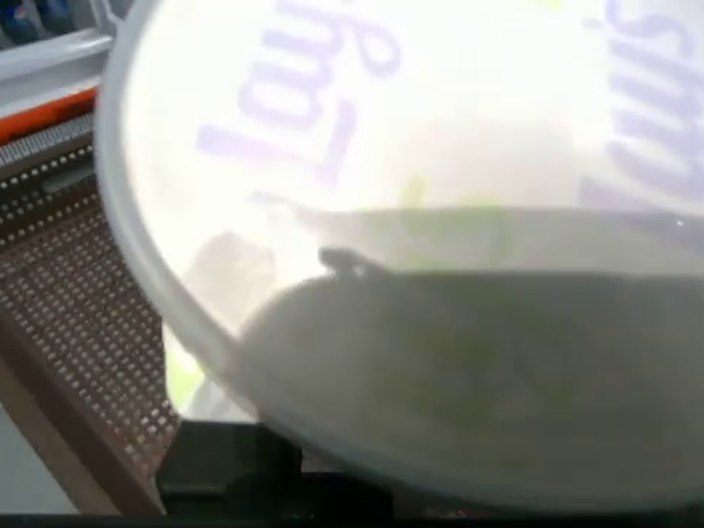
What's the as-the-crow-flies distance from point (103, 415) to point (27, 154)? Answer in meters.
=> approx. 0.280 m
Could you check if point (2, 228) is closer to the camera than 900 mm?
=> yes
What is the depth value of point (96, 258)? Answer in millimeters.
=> approx. 515 mm
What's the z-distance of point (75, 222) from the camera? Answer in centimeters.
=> approx. 54.3 cm
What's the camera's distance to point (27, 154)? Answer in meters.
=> approx. 0.500 m
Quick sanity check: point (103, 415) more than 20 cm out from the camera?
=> yes
